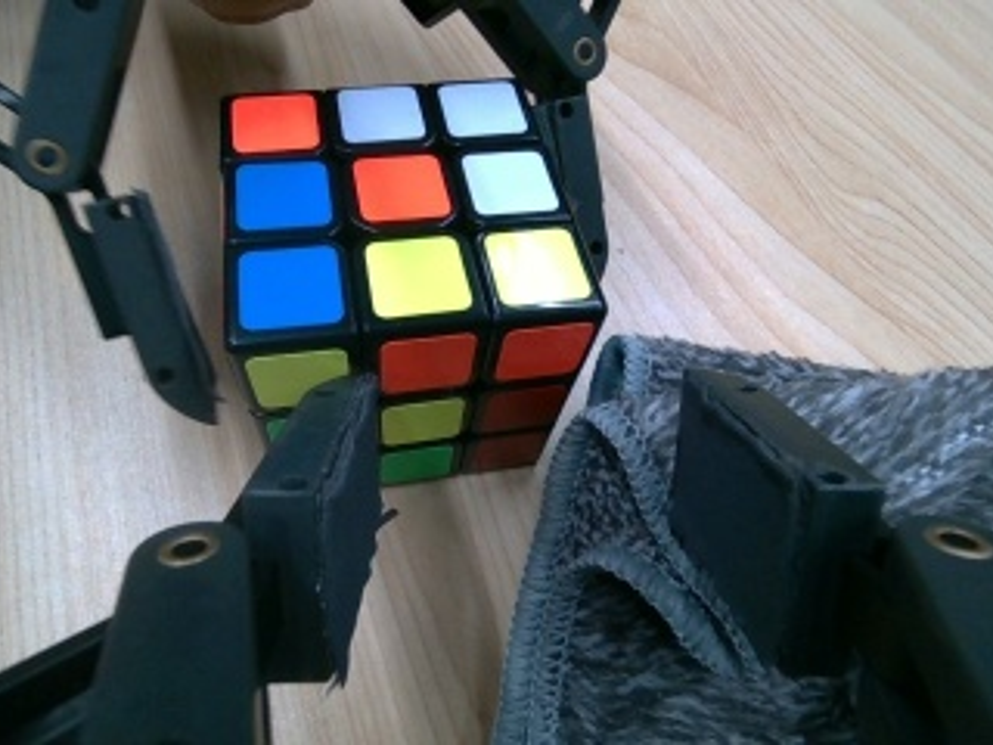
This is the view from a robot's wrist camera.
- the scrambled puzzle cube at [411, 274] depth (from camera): 3.4 in
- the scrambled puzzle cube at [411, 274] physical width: 1.9 in
